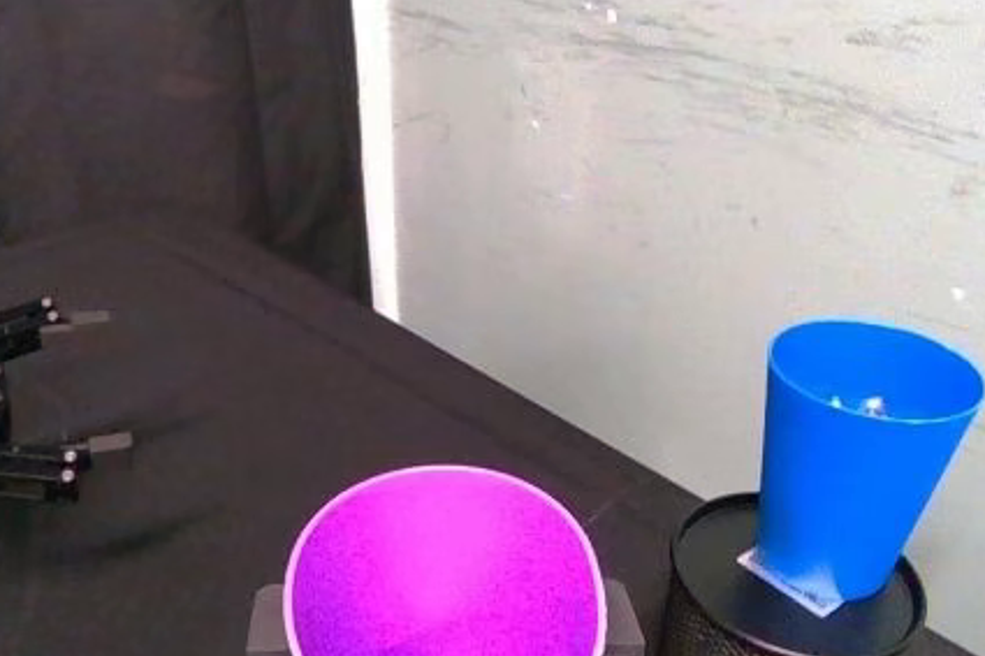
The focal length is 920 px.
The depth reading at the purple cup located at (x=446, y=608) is 6.8 in.
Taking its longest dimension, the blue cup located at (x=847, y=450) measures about 3.8 in.
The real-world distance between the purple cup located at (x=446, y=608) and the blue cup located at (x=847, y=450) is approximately 6.6 in.
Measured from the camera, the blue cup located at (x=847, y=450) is 10.9 in away.
